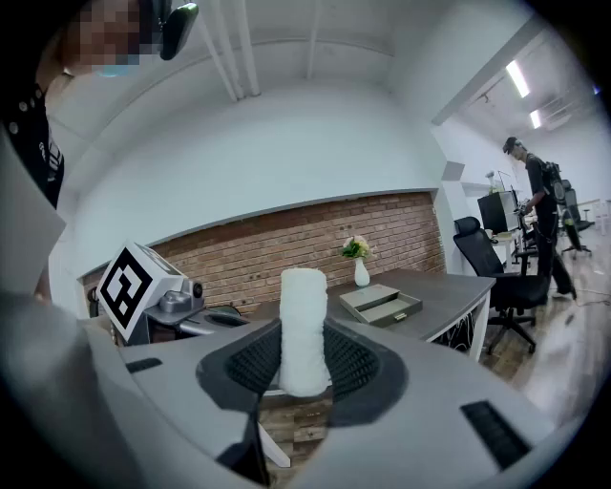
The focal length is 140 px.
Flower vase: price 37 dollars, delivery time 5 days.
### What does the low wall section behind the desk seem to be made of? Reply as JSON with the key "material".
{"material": "brick"}

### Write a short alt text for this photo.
A gripper holds a fuzzy white roll in an office, with a desk, a vase of flowers and a person standing in the background.

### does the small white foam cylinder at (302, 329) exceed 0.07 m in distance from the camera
Yes.

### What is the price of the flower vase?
The flower vase costs 37 dollars.

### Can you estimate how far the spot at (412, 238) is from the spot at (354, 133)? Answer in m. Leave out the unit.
1.124

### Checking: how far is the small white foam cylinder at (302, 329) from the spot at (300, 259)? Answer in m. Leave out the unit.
0.996

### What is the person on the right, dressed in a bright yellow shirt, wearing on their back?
A backpack, but the shirt is black.

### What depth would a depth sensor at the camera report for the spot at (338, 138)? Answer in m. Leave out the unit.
1.060

